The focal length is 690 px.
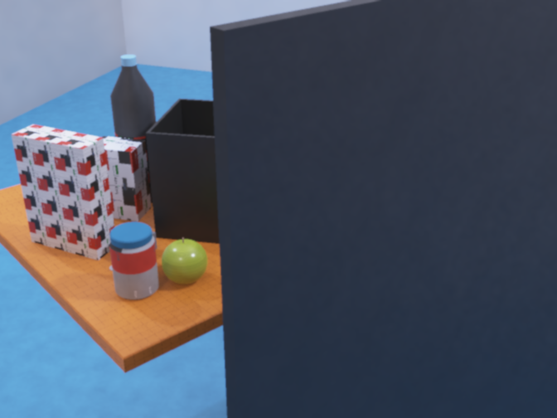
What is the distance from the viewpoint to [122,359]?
1.029 meters

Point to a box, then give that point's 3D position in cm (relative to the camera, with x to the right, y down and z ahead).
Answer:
(128, 177), at (-30.0, -6.2, 136.2)

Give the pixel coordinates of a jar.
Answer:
(133, 260)

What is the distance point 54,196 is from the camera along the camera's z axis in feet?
4.093

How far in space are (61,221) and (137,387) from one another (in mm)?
998

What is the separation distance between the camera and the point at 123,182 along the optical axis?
4.496ft

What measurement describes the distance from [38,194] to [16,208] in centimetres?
22.6

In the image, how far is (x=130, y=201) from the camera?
138.7cm

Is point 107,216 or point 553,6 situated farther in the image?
point 107,216

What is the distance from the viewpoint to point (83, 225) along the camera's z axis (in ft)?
4.089

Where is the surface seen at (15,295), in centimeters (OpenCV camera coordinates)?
(-98.6, 32.4, 254.8)

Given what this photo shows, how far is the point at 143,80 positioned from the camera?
4.543ft

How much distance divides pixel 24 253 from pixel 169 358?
1.034 m

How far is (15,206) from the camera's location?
4.798 ft

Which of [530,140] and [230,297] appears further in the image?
[530,140]

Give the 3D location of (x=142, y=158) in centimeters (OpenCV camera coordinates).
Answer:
(-27.5, -10.2, 138.8)

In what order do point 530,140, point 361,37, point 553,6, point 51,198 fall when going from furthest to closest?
point 51,198, point 530,140, point 553,6, point 361,37

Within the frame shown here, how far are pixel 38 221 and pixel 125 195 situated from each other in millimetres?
178

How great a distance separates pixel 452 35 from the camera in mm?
775
